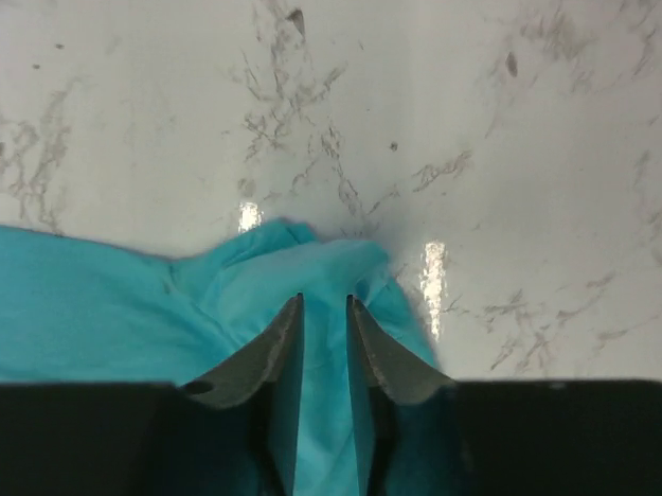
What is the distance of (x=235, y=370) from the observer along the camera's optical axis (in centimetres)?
8.4

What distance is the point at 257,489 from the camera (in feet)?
0.208

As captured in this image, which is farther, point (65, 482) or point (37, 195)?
point (37, 195)

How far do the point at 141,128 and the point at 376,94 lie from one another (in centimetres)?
15.6

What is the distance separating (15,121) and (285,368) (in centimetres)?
31.4

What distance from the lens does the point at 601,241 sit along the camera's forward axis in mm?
241

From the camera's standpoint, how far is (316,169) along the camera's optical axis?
0.260 metres

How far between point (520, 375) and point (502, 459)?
25.8 centimetres

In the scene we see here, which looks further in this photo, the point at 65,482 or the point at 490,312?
the point at 490,312

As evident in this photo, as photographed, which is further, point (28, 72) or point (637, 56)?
point (28, 72)

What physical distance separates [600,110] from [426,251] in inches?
4.93

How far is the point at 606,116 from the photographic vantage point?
23.2 cm

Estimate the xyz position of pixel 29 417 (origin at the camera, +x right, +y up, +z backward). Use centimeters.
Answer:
(-2.4, -1.3, -3.2)

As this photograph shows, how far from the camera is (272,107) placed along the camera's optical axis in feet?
0.852

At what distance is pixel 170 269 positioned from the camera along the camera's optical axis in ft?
0.916

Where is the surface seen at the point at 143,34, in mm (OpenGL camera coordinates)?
(-122, 139, -266)

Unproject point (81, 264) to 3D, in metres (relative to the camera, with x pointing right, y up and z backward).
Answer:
(-0.177, -0.012, -0.289)

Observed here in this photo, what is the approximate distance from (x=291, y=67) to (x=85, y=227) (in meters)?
0.181

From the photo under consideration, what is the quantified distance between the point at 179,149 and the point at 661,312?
0.313 metres

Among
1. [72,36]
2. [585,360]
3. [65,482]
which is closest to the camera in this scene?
[65,482]

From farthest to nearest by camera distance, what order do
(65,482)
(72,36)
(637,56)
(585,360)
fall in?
(72,36) → (585,360) → (637,56) → (65,482)

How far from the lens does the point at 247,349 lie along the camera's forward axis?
9.8 cm

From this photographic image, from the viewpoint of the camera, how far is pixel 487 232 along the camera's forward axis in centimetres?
25.0
